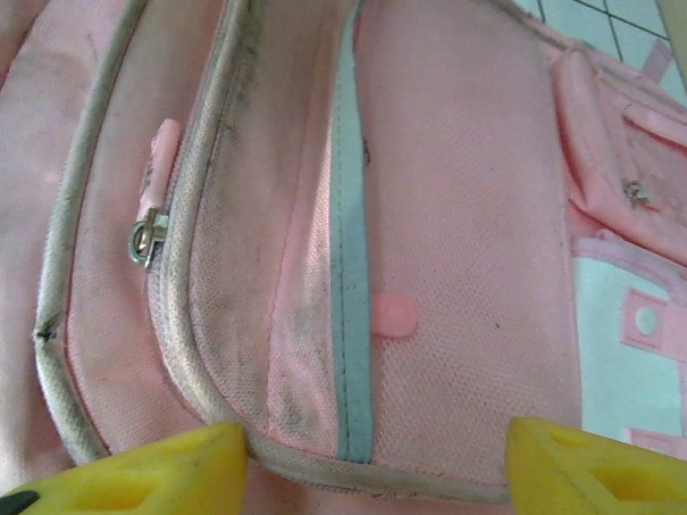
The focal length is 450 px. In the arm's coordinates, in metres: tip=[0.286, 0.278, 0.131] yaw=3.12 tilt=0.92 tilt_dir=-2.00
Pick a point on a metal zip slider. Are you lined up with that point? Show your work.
Metal zip slider: pixel (150, 232)
Where the gripper would land if lowered straight down: (339, 444)
Offset right in the picture ~ -0.049 m
Offset up in the picture ~ 0.047 m
Picture right, in the arm's axes = (cos(yaw), sin(yaw)) = (cos(3.12), sin(3.12)) = (-1.000, 0.022)
Picture up, in the arm's axes = (-sin(yaw), cos(yaw)) = (-0.022, -1.000)
Move = offset right * picture right + offset up * picture up = -0.049 * (-1.000, 0.022) + 0.047 * (-0.022, -1.000) = (0.048, -0.048) m
Goal = tip + move = (0.286, 0.278) + (0.048, -0.048) = (0.334, 0.230) m
Distance to move = sqrt(0.048**2 + (-0.048)**2) = 0.068 m
Lined up (within 0.02 m)? 0.068 >= 0.02, so no
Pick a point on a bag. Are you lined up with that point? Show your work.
Bag: pixel (407, 244)
Where the gripper would land if lowered straight down: (339, 444)
Offset right in the picture ~ 0.026 m
Offset up in the picture ~ 0.061 m
Picture right, in the arm's axes = (cos(yaw), sin(yaw)) = (cos(3.12), sin(3.12)) = (-1.000, 0.022)
Picture up, in the arm's axes = (-sin(yaw), cos(yaw)) = (-0.022, -1.000)
Move = offset right * picture right + offset up * picture up = 0.026 * (-1.000, 0.022) + 0.061 * (-0.022, -1.000) = (-0.027, -0.060) m
Goal = tip + move = (0.286, 0.278) + (-0.027, -0.060) = (0.259, 0.218) m
Distance to move = sqrt((-0.027)**2 + (-0.060)**2) = 0.066 m
Lined up (within 0.02 m)? 0.066 >= 0.02, so no
